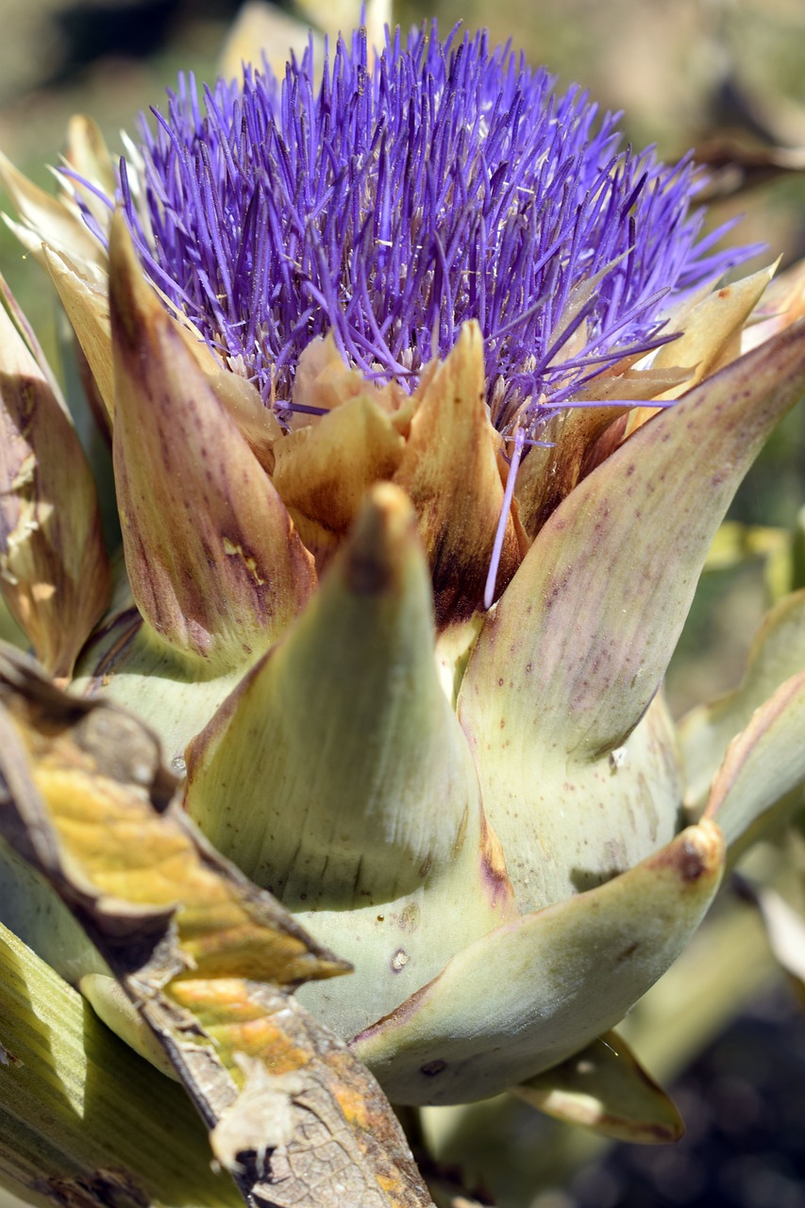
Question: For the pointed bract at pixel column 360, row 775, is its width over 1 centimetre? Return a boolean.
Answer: true

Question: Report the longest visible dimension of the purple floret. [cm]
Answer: about 7 centimetres

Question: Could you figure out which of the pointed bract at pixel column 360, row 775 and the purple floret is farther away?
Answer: the purple floret

